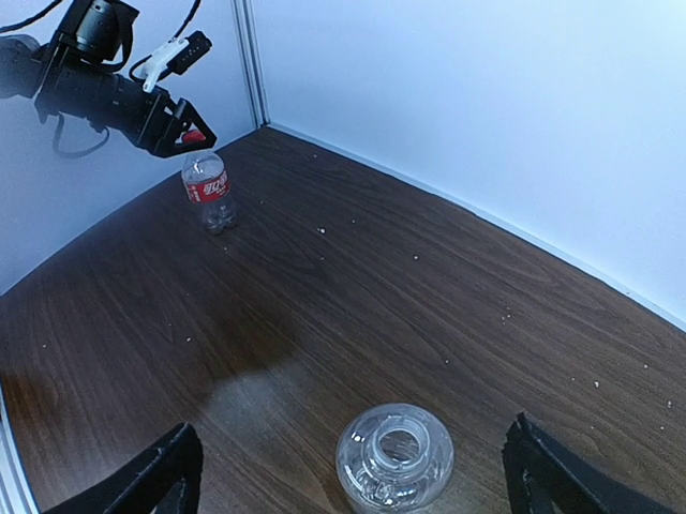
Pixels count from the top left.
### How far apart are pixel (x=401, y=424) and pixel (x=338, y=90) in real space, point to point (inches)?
Around 23.2 inches.

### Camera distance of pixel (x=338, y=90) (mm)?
Around 615 millimetres.

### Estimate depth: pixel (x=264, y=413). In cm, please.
Around 33.4 centimetres.

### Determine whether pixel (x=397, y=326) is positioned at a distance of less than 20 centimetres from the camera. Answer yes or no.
No.

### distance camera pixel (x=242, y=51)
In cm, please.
Around 69.4 centimetres.

